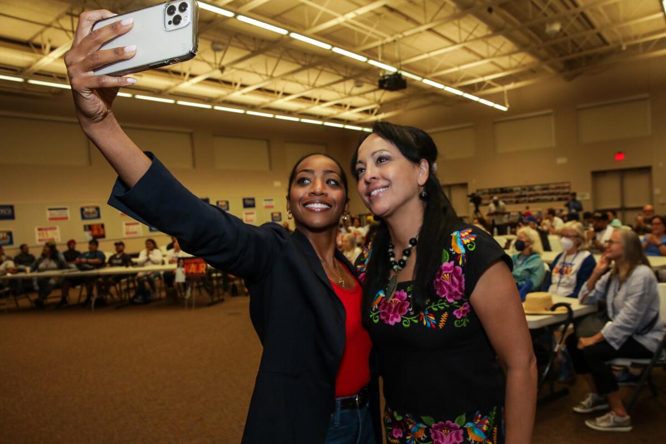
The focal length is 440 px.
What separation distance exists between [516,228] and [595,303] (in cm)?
893

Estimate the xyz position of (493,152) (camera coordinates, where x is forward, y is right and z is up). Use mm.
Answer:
(17031, 6170, 2653)

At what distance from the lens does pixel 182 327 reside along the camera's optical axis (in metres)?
6.74

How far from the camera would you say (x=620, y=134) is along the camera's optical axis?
48.0 feet

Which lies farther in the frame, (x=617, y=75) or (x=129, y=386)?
(x=617, y=75)

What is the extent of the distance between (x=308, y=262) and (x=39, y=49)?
12165mm

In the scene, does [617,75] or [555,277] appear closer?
[555,277]

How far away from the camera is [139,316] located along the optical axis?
7.89 meters

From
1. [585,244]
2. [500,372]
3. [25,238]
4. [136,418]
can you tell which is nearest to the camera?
[500,372]

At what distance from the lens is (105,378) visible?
15.2ft

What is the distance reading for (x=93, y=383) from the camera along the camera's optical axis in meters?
4.50

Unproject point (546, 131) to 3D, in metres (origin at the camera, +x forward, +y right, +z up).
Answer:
(16.06, 7.75, 3.27)

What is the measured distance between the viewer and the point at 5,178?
1189 cm

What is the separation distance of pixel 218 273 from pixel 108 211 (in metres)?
5.95

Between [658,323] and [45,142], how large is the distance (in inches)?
568

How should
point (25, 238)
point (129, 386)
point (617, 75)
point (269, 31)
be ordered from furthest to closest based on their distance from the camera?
1. point (617, 75)
2. point (25, 238)
3. point (269, 31)
4. point (129, 386)

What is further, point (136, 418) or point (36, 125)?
point (36, 125)

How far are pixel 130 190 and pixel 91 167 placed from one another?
47.4ft

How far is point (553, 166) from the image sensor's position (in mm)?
15750

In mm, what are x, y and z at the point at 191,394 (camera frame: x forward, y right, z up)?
(4070, -1296, -1582)

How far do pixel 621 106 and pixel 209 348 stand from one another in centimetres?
1528

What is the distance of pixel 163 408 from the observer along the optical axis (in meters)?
3.81

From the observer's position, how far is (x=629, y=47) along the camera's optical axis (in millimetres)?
13500
